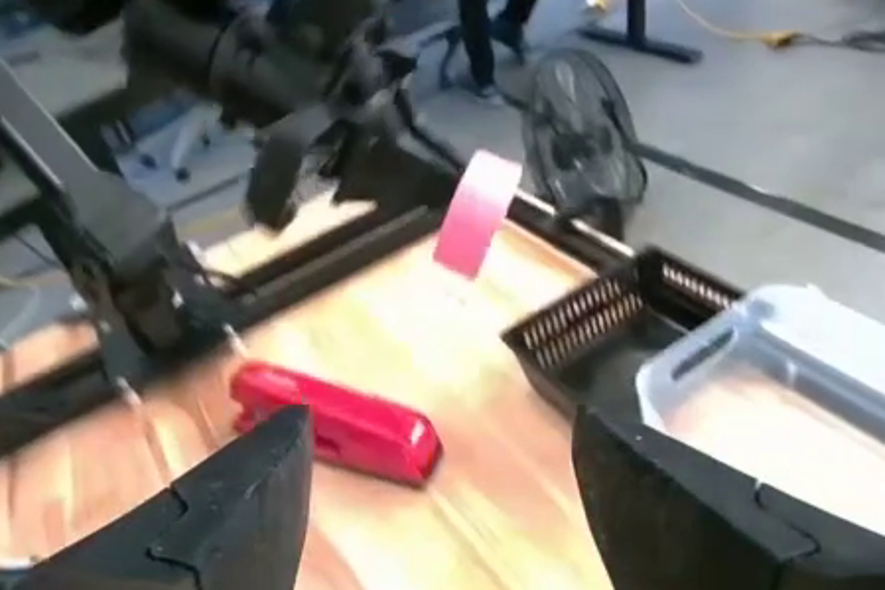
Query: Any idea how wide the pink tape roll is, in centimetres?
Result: 2.5 cm
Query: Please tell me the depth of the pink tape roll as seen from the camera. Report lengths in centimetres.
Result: 29.9 cm
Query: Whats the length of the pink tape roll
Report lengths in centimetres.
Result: 5.9 cm
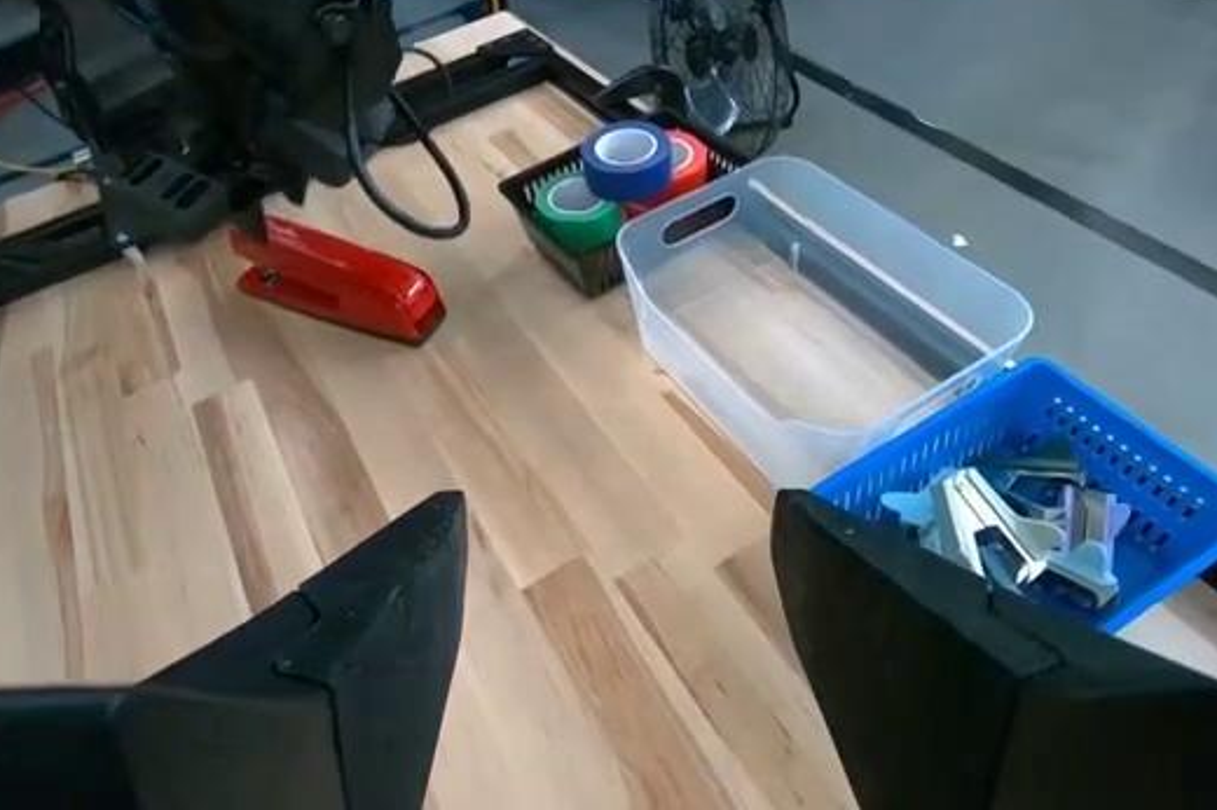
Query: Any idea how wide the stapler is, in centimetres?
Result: 6.1 cm
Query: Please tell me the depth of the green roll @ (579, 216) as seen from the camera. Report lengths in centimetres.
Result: 51.8 cm
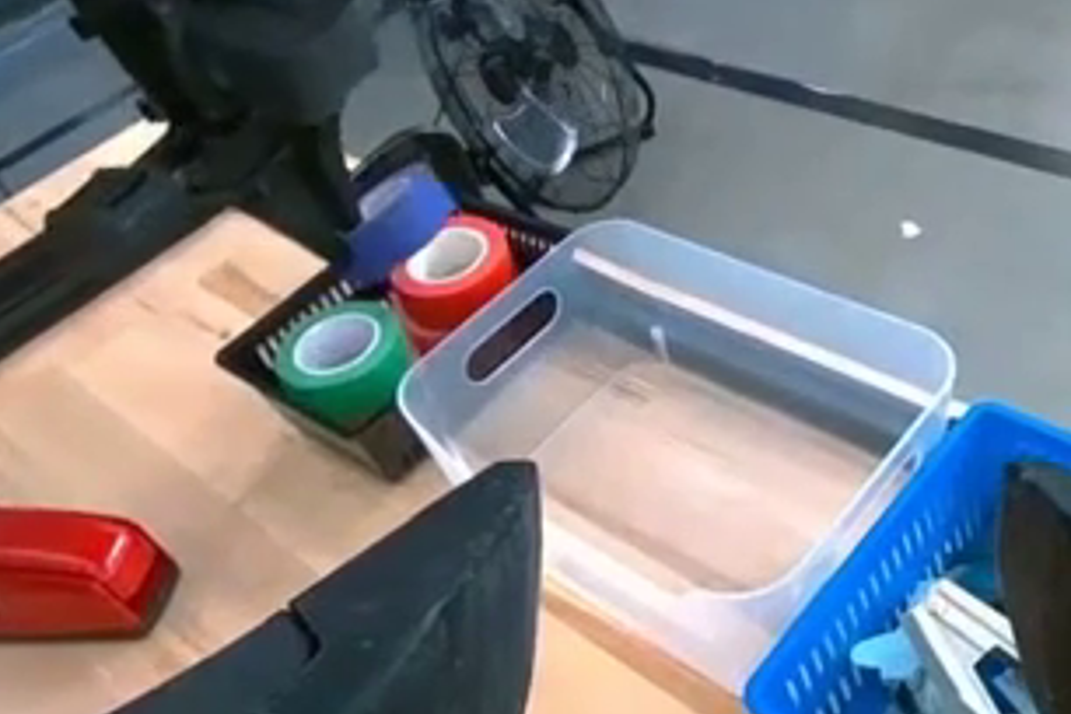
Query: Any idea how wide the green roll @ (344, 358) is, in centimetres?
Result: 6.1 cm
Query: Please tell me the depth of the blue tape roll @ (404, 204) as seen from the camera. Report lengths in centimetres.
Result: 57.7 cm
